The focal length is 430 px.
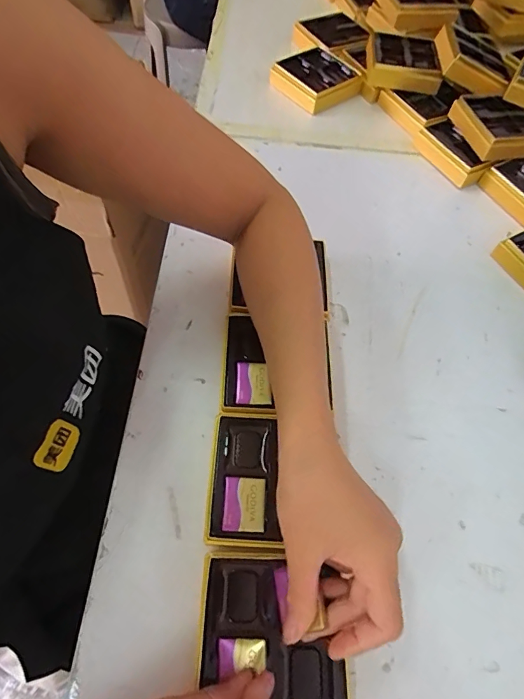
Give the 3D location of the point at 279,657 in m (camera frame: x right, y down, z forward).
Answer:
(0.012, 0.204, 0.282)

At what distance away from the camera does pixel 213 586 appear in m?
0.297

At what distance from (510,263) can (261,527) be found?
0.403 m

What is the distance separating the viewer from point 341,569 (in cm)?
29.3

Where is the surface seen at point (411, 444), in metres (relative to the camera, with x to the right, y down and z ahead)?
(0.134, 0.085, 0.382)

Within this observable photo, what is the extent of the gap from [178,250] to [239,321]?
136 millimetres

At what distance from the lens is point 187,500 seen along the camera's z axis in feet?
1.115

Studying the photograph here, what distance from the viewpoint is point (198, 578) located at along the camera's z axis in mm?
310

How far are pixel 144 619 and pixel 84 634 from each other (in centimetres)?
4.0

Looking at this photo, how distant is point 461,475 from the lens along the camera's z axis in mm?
368

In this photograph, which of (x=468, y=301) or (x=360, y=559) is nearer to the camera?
(x=360, y=559)

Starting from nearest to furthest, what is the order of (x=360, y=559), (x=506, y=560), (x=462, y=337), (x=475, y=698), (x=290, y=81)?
(x=360, y=559)
(x=475, y=698)
(x=506, y=560)
(x=462, y=337)
(x=290, y=81)

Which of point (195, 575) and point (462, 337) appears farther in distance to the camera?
point (462, 337)

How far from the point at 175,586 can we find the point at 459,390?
0.305 meters

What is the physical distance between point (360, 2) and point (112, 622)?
0.991 meters

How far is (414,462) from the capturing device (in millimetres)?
372

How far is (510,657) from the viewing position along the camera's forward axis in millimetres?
306

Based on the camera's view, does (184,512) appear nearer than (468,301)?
Yes

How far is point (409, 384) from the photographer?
1.356ft

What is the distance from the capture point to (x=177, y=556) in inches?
12.60

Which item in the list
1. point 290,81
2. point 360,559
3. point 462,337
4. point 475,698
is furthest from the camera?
point 290,81

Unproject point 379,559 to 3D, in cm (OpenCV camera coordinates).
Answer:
(6.7, 12.0, 24.3)

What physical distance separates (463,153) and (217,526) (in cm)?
54.6
